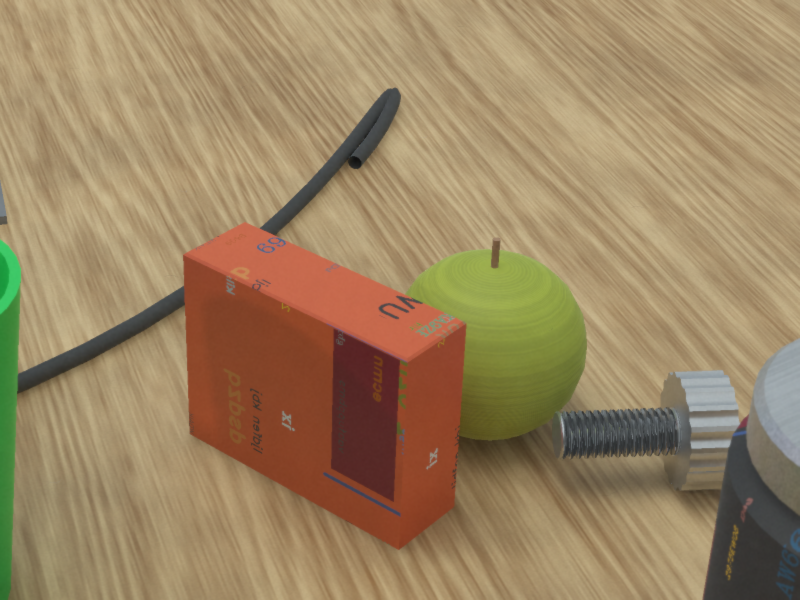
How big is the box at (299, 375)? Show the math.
Physical size ≈ 9.6 cm
Opposite edges: (186, 324), (457, 447)
Size in pixels = √((457 − 186)² + (447 − 324)²) = 298 px
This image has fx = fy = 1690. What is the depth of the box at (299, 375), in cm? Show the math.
Depth = focal length × physical size / size in pixels = 1690 × 9.6 / 298 = 54.4 cm
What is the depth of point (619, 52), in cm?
84.8
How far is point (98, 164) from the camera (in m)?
0.726
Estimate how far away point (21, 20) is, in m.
0.855
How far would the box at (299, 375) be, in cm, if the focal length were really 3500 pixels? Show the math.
Depth = focal length × physical size / size in pixels = 3500 × 9.6 / 298 = 112.8 cm
